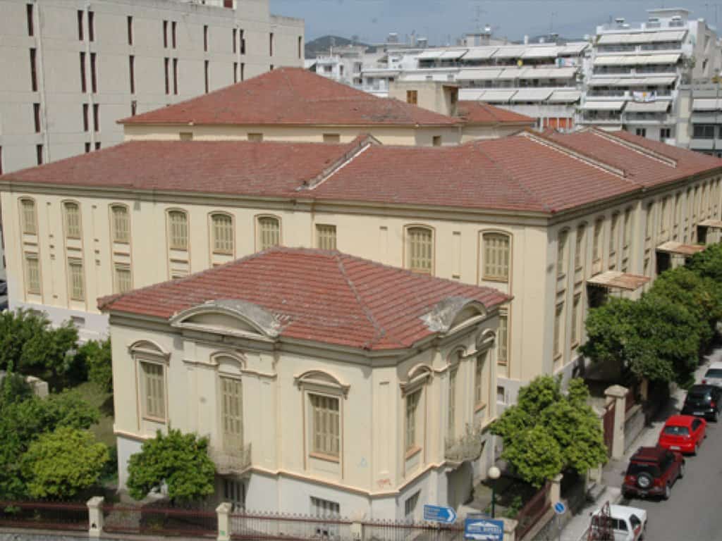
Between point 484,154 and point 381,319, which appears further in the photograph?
point 484,154

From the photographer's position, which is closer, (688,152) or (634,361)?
(634,361)

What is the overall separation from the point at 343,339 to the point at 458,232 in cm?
1160

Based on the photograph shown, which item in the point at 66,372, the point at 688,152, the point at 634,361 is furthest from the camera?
the point at 688,152

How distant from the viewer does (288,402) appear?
23.2m

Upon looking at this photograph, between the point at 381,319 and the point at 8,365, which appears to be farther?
the point at 8,365

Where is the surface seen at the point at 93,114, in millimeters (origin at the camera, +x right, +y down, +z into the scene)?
(-20125, -11746, 63062)

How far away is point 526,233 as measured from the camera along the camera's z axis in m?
30.9

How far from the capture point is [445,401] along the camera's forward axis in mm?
24156

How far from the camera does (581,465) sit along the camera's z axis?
2473 centimetres

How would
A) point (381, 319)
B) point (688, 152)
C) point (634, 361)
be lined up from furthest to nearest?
1. point (688, 152)
2. point (634, 361)
3. point (381, 319)

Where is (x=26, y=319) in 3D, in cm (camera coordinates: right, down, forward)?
(-1476, 216, 3700)

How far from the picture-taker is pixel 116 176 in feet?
137

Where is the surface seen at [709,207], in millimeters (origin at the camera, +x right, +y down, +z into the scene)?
(23300, -4217, 56031)

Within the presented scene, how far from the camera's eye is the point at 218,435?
24.5m

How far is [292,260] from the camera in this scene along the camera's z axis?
26781 millimetres

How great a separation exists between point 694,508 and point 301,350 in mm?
14452

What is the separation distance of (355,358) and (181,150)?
1000 inches

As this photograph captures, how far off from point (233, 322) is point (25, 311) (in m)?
20.5

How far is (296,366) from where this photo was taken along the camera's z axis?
2292cm

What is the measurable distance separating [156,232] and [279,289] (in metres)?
16.8

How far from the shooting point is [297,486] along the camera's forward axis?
23328 millimetres

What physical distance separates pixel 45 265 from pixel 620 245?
95.0 ft
